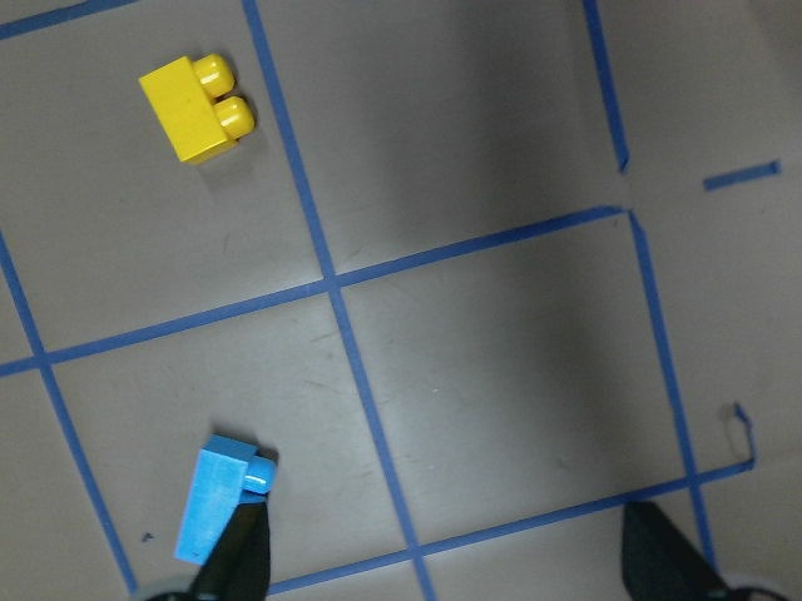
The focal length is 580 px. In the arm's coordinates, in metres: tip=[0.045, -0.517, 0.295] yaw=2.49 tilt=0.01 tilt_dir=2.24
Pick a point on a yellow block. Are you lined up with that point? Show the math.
Yellow block: at (202, 125)
Going straight down, the gripper lands at: (418, 331)
Gap right in the image ≈ -0.148 m
Gap up in the image ≈ 0.154 m
Image right, in the arm's axes = (cos(yaw), sin(yaw)) = (cos(2.49), sin(2.49)) = (-0.795, 0.606)
Image up, in the arm's axes = (-sin(yaw), cos(yaw)) = (-0.606, -0.795)
Move = gap right × image right + gap up × image up = -0.148 × (-0.795, 0.606) + 0.154 × (-0.606, -0.795) = (0.024, -0.212) m
Target = tip + move = (0.045, -0.517) + (0.024, -0.212) = (0.069, -0.729) m
Length of the move = √(0.024² + (-0.212)²) = 0.213 m
Lined up (within 0.02 m)? 0.213 ≥ 0.02, so no
